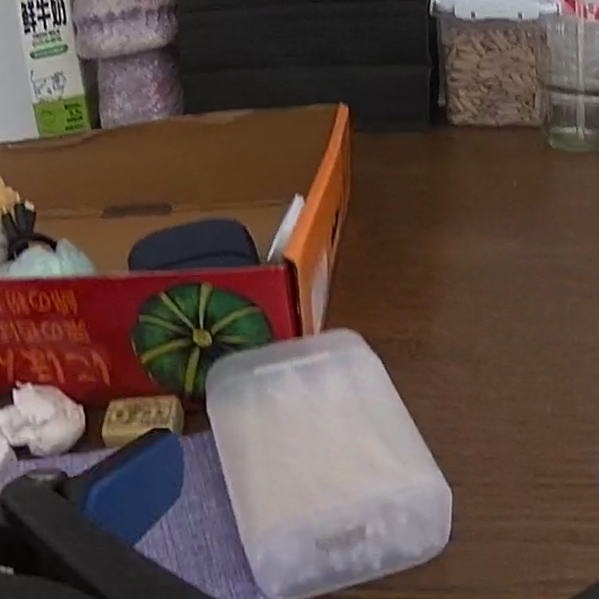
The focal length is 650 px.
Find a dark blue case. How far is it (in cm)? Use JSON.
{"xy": [194, 245], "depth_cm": 34.5}
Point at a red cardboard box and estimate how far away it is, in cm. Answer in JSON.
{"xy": [47, 334], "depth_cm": 24.0}
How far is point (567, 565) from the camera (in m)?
0.192
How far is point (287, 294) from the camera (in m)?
0.232
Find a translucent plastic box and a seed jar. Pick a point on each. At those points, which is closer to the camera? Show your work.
Translucent plastic box: pixel (328, 466), depth ≈ 18.3 cm
Seed jar: pixel (493, 60), depth ≈ 57.4 cm
Compare the depths: 18.3 < 57.4
Closer to the camera: translucent plastic box
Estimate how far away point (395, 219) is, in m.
0.429
